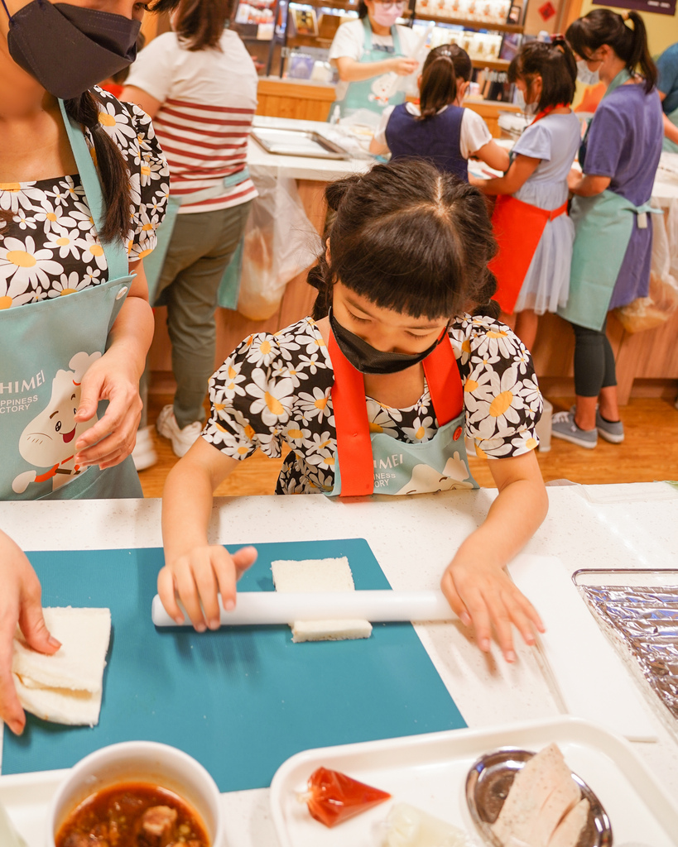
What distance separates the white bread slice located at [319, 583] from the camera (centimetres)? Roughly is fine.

135 centimetres

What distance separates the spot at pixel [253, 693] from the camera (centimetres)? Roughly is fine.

126 centimetres

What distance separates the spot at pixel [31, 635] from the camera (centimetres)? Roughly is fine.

124 centimetres

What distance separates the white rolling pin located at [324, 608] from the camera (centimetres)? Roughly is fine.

132 centimetres

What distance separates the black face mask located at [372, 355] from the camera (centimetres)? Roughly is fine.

150 centimetres

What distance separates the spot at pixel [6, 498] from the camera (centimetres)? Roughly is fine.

146 centimetres

